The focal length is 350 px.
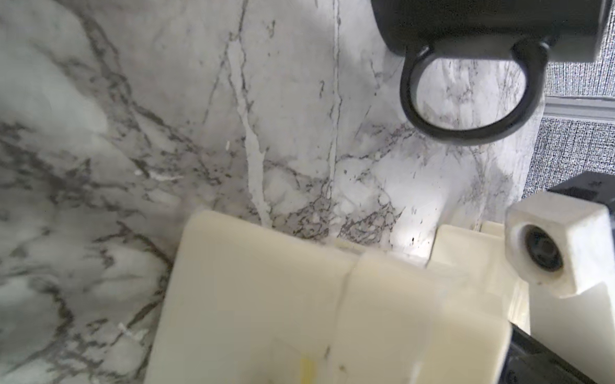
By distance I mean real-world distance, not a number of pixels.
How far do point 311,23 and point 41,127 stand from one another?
0.283 feet

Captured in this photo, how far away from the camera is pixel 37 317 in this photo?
0.085 metres

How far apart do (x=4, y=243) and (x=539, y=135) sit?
0.893 m

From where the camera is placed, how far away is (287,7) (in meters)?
0.120

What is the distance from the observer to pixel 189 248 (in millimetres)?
108

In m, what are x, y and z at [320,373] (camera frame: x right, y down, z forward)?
(0.003, 0.041, 0.082)

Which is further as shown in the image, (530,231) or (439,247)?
(439,247)

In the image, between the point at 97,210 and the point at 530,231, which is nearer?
the point at 97,210

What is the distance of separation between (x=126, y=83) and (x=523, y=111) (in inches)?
6.08

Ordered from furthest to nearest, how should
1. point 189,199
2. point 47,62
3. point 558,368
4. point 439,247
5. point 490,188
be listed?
point 490,188 > point 439,247 > point 558,368 > point 189,199 > point 47,62

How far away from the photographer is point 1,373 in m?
0.081

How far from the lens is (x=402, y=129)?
0.650 ft

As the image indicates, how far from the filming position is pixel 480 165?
0.342 metres

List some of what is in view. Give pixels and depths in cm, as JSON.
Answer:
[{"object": "closed dispenser", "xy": [321, 354], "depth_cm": 8.2}]

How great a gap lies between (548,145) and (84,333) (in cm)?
88.2

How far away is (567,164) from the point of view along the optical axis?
70.8 centimetres

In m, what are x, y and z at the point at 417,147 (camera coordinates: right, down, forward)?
(0.071, -0.026, 0.219)

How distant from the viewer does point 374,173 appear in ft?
0.609
